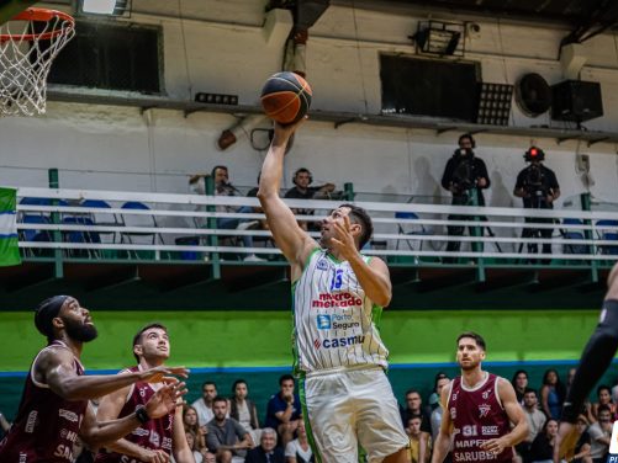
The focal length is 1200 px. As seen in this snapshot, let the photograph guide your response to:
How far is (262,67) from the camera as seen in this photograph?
22.1 metres

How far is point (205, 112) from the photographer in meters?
21.5

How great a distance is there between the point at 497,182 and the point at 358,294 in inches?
643

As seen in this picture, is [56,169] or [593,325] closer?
[56,169]

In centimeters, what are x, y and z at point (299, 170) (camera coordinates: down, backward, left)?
(-103, -2019, 17)

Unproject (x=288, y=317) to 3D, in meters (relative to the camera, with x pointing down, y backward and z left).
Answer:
(1.52, -21.19, 0.37)

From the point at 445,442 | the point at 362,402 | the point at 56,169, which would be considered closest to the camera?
the point at 362,402

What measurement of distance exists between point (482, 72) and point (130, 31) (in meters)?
7.47

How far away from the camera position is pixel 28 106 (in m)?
19.6

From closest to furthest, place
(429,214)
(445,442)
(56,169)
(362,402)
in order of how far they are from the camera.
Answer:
(362,402) < (445,442) < (56,169) < (429,214)

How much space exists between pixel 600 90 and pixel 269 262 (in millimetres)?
9590

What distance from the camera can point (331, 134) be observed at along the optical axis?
74.2ft

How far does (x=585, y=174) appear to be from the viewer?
2507cm

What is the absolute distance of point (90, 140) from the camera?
20492mm

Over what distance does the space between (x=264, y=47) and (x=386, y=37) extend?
2729mm

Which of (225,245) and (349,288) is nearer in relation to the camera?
(349,288)

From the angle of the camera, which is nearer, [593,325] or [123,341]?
[123,341]

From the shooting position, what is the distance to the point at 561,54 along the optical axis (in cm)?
2534

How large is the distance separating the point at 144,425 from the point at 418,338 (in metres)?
13.1

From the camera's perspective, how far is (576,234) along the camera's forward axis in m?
23.0

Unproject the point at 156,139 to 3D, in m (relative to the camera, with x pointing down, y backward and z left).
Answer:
(-1.62, -21.06, 2.69)

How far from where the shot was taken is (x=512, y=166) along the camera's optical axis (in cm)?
2427

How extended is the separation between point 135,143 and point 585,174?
9.78 m
